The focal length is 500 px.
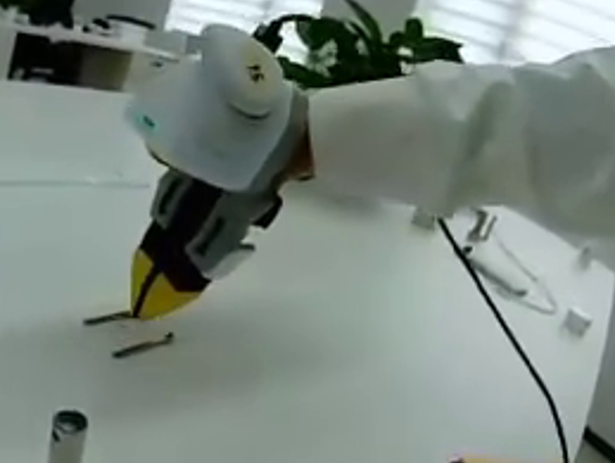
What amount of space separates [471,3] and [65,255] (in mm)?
2674

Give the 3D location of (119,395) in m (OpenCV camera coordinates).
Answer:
(-0.106, 0.096, 0.268)

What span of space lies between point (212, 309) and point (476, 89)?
25.9 centimetres

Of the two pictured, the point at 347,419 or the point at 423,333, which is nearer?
the point at 347,419

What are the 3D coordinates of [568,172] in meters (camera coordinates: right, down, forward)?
(0.158, -0.036, 0.274)

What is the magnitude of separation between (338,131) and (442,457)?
0.782 feet

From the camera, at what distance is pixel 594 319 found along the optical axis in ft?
2.952

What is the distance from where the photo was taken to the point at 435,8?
8.493ft

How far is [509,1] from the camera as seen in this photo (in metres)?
2.333

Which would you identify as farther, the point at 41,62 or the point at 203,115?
the point at 41,62

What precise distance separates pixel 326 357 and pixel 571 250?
5.040ft

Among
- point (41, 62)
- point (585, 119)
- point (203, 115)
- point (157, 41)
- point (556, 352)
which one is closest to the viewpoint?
point (203, 115)

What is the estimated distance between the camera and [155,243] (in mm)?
316

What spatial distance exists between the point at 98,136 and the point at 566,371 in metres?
0.769

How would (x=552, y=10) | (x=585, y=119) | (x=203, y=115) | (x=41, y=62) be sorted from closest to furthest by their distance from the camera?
(x=203, y=115)
(x=585, y=119)
(x=552, y=10)
(x=41, y=62)

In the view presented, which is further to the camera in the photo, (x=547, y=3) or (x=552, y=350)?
(x=547, y=3)

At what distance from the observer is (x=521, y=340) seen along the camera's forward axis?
61.5 cm

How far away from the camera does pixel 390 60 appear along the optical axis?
88.6 cm

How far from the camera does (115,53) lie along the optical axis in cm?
306.7

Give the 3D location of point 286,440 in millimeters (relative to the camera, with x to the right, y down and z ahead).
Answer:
(-9, 127, 291)

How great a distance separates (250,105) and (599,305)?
1.105 m

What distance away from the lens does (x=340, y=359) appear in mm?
406

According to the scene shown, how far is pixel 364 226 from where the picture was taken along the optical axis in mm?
808
